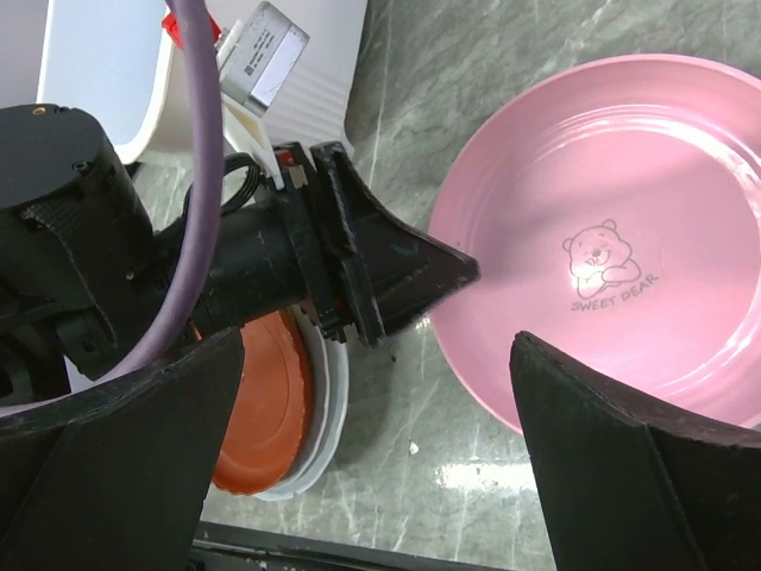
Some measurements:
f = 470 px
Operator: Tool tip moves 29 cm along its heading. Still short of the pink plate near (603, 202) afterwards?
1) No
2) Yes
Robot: 1
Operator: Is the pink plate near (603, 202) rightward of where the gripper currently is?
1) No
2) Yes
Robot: 2
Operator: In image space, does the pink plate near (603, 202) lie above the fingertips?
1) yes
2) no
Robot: 1
